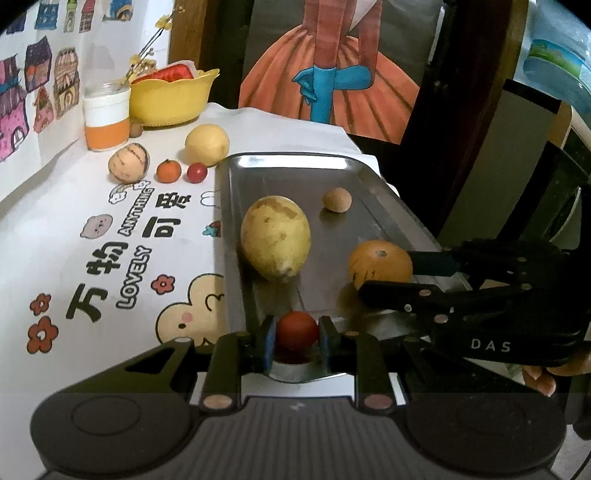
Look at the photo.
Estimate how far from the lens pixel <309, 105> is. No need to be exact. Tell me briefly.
0.78 metres from the camera.
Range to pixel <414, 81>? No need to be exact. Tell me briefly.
It's about 0.74 metres away.
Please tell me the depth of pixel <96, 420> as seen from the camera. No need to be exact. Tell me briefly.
Roughly 0.04 metres.
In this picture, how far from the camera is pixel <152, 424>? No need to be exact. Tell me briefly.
Estimated at 0.05 metres.
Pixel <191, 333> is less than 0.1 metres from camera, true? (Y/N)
N.
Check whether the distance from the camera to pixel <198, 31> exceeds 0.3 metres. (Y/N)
Y.
